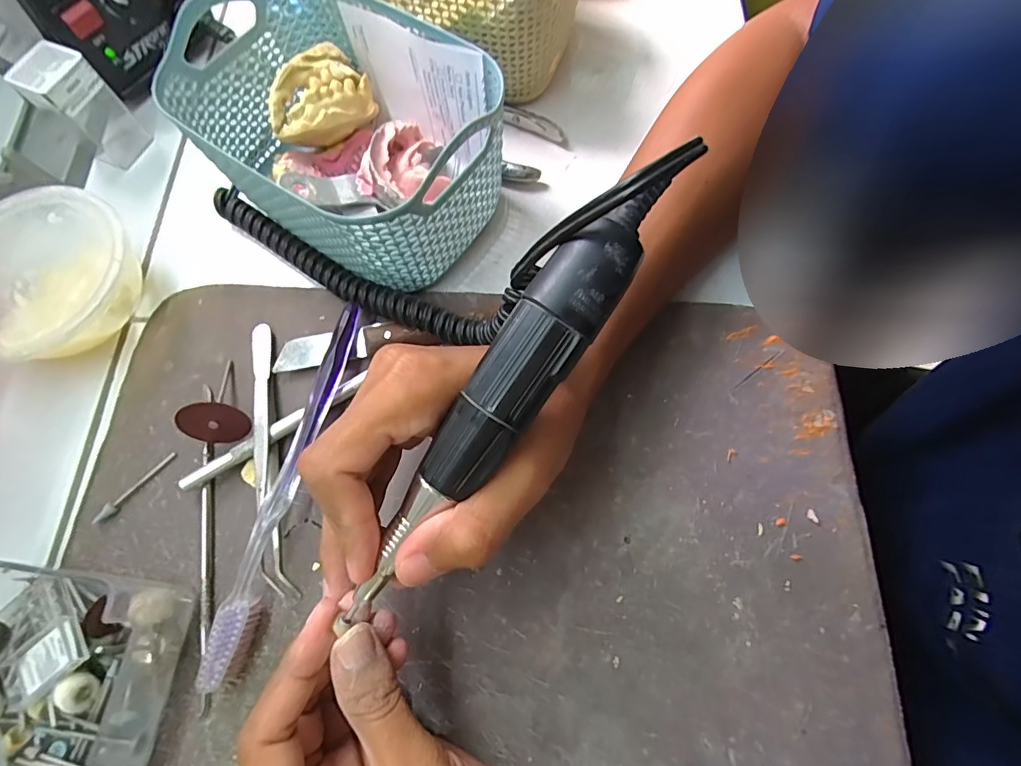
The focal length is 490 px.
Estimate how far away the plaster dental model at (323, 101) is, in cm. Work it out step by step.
Opposite edges: (268, 105), (378, 105)
Physical size ≈ 6.4 cm
Apparent size = 378 - 268 = 110 px
Distance from the camera = focal length × physical size / apparent size = 490 × 6.4 / 110 = 28.5 cm
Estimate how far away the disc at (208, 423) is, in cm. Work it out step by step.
Opposite edges: (174, 423), (251, 423)
Physical size ≈ 4.0 cm
Apparent size = 251 - 174 = 77 px
Distance from the camera = focal length × physical size / apparent size = 490 × 4.0 / 77 = 25.5 cm
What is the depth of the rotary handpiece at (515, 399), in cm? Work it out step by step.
Opposite edges: (690, 139), (337, 633)
Physical size ≈ 20.2 cm
Apparent size = √((690 - 337)² + (633 - 139)²) = 607 px
Distance from the camera = focal length × physical size / apparent size = 490 × 20.2 / 607 = 16.3 cm
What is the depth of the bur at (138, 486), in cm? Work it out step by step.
Opposite edges: (96, 524), (172, 452)
Physical size ≈ 5.5 cm
Apparent size = √((172 - 96)² + (524 - 452)²) = 105 px
Distance from the camera = focal length × physical size / apparent size = 490 × 5.5 / 105 = 25.7 cm
